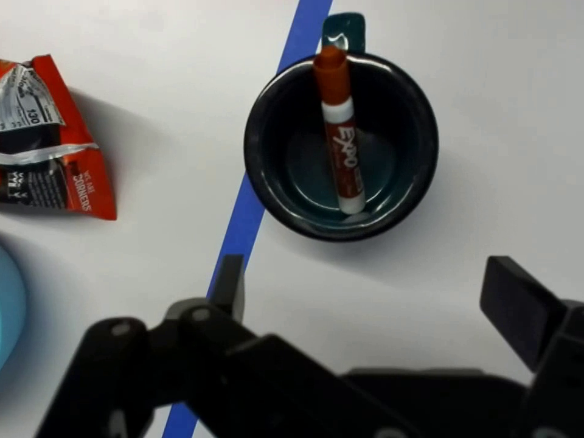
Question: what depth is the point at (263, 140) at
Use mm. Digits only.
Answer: 249

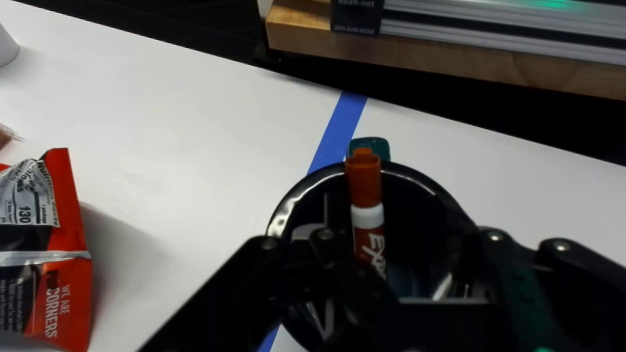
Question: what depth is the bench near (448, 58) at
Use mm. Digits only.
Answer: 293

